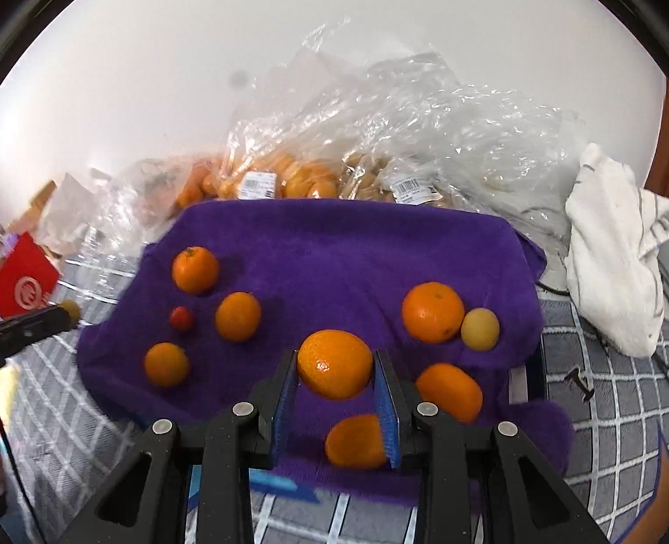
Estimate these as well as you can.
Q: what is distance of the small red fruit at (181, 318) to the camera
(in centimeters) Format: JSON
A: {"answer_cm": 18.8}
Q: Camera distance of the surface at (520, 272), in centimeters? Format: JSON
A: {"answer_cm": 16.7}
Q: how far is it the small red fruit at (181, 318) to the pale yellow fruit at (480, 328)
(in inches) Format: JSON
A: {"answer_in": 8.4}
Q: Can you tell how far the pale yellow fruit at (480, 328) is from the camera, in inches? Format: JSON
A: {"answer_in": 5.8}
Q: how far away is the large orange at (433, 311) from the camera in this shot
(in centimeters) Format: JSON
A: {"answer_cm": 15.7}
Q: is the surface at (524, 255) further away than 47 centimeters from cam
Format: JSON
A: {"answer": false}
